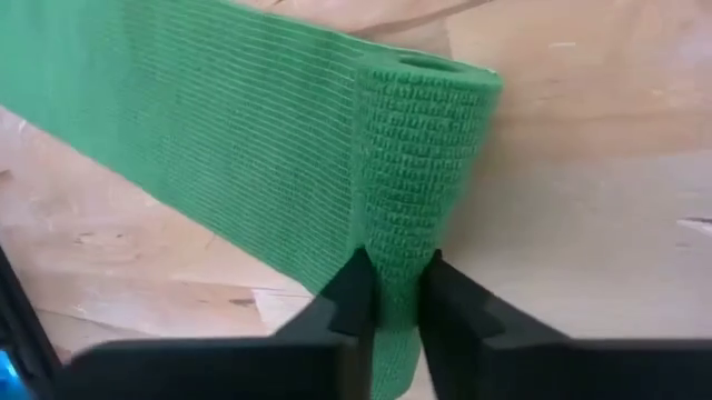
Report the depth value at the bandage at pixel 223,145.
14.6 cm
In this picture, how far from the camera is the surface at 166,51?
14.4 cm
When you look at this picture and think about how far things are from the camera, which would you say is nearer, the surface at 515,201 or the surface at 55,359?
the surface at 515,201
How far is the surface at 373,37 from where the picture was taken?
10.7 cm
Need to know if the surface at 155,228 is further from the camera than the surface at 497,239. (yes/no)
yes
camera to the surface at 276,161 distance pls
13.5 cm
